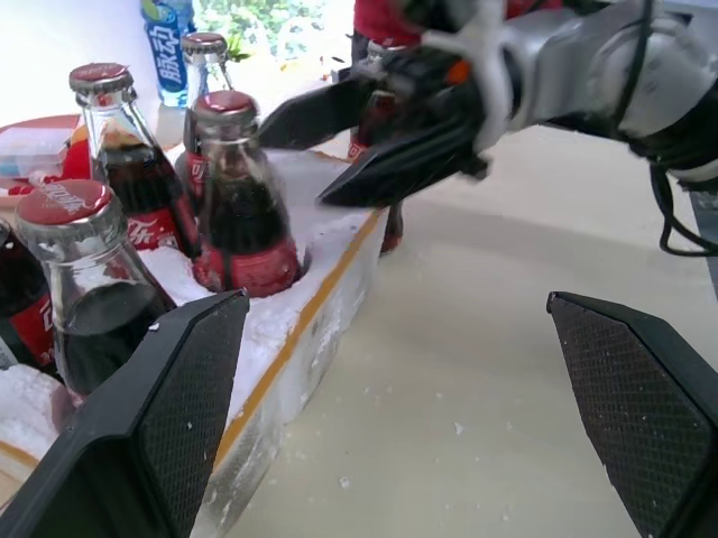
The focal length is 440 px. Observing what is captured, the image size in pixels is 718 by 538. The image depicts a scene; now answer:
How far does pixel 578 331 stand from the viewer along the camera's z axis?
90 mm

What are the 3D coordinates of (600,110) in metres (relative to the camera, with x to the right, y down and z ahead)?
(0.140, -0.092, 0.252)

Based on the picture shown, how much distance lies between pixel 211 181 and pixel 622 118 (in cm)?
22.9

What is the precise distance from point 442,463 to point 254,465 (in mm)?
111

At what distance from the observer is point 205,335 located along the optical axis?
79 mm

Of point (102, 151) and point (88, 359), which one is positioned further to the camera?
point (102, 151)

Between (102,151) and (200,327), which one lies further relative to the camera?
(102,151)

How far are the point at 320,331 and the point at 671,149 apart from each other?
23.5cm

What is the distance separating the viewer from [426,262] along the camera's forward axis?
0.401 metres

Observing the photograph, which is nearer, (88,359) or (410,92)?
(88,359)

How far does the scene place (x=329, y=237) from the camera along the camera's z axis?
27.3 cm

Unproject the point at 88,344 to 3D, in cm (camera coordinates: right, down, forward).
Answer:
(-9.7, 2.7, 15.9)

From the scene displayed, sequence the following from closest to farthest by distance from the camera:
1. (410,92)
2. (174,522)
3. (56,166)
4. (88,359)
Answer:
(174,522) < (88,359) < (410,92) < (56,166)

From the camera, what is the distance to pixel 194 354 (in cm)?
7.4

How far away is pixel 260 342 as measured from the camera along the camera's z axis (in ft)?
0.698

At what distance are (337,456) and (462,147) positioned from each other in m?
0.189

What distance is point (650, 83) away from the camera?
0.235 m

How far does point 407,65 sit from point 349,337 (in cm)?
19.2

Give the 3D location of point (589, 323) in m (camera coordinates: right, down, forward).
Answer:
(0.045, 0.010, 0.086)

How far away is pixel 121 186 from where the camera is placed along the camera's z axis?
24.4cm

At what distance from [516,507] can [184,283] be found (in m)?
0.223

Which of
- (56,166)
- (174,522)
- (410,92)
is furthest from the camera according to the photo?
(56,166)

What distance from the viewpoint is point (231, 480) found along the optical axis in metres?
0.204
